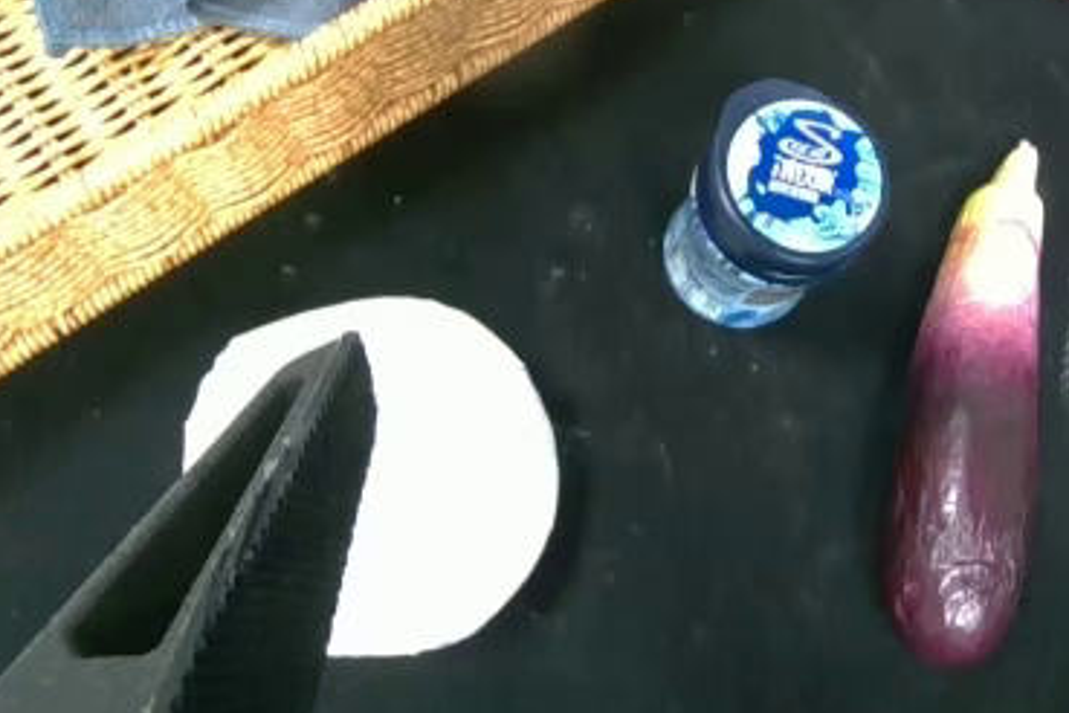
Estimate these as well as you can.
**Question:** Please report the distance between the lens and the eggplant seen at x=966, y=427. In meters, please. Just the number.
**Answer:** 0.269

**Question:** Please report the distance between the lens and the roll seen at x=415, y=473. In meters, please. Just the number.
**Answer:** 0.266

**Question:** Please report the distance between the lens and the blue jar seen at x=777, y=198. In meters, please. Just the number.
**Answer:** 0.226

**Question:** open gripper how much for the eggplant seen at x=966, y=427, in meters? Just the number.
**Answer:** 0.036

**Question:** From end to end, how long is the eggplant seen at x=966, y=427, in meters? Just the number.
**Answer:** 0.163

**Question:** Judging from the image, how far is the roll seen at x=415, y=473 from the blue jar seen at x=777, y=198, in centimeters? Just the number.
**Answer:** 12.6

